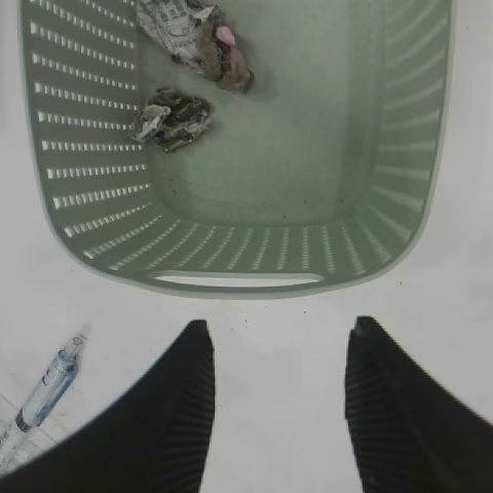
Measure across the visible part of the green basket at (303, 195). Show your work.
Actual size ≈ 15.2 cm
Edges: (34, 147), (439, 147)
Size in the image = 439 - 34 = 405 px
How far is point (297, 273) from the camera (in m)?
0.204
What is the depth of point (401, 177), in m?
0.226
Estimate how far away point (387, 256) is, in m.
0.196
